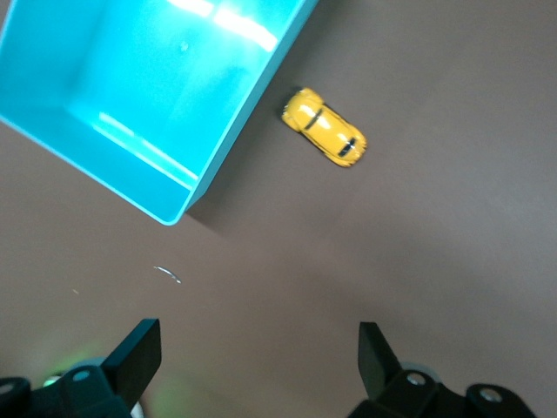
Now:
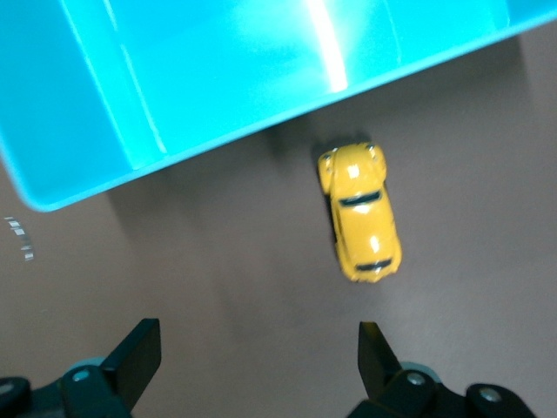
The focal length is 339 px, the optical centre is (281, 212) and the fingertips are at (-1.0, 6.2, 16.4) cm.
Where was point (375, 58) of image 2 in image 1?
[269, 46]
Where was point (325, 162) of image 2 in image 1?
[284, 115]
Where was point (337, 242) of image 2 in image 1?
[323, 151]
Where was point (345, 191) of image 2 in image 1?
[303, 121]
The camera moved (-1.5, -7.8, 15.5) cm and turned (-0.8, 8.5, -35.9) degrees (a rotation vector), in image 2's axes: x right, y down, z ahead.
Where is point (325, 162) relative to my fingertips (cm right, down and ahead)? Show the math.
Match in image 1: (284, 115)
Lens distortion: small
With the camera's turn undone = (284, 115) rotated by (0.8, -8.5, 35.9) degrees = (295, 115)
Shift in y = 115 - 162 = -47 px
Pixels from centre = 115 - 212 = -97 px
Depth = (focal length * move down - pixels from centre * move ahead) / shift = (339 * (-7.8) - (-97) * 15.5) / (-47) = (-2644.2 - (-1503.5)) / (-47) = -1140.7 / (-47) = 24.3 cm
Right of the camera = (x - centre x) * depth / focal length = (325 - 281) * 24.3 / 339 = 3.2 cm
Down from the camera = (y - centre y) * depth / focal length = (162 - 212) * 24.3 / 339 = -3.6 cm
Offset = (right, down, depth) - fingertips = (3.2, -3.6, 24.3) - (-1.0, 6.2, 16.4) = (4.2, -9.8, 7.9) cm
Between the fingers? no
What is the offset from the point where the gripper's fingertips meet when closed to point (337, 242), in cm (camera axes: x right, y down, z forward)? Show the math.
Match in image 1: (323, 151)
Lens distortion: small
With the camera's turn undone = (323, 151) rotated by (0.8, -8.5, 35.9) degrees = (305, 168)
Shift in y = 168 - 242 = -74 px
Pixels from centre = 168 - 212 = -44 px
Depth = (focal length * move down - pixels from centre * move ahead) / shift = (339 * (-7.8) - (-44) * 15.5) / (-74) = (-2644.2 - (-682)) / (-74) = -1962.2 / (-74) = 26.5 cm
Right of the camera = (x - centre x) * depth / focal length = (337 - 281) * 26.5 / 339 = 4.4 cm
Down from the camera = (y - centre y) * depth / focal length = (242 - 212) * 26.5 / 339 = 2.3 cm
Offset = (right, down, depth) - fingertips = (4.4, 2.3, 26.5) - (-1.0, 6.2, 16.4) = (5.4, -3.9, 10.1) cm
Between the fingers? no
